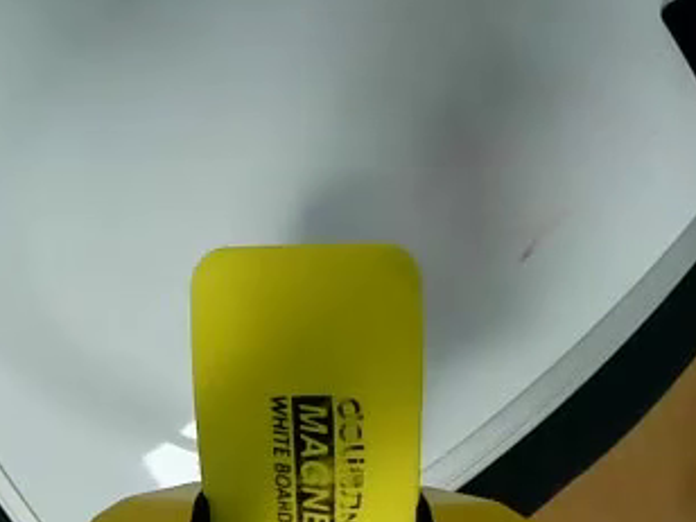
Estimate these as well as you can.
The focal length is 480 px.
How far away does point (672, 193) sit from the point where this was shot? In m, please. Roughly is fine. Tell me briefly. Somewhere near 0.21 metres.
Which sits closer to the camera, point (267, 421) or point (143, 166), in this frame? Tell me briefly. Point (267, 421) is closer to the camera.
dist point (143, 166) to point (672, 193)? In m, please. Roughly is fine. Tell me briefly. They're about 0.26 metres apart.
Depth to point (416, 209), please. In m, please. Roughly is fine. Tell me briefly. Point (416, 209) sits about 0.20 metres away.
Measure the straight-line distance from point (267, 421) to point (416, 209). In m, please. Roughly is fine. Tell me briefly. Around 0.13 metres, point to point.
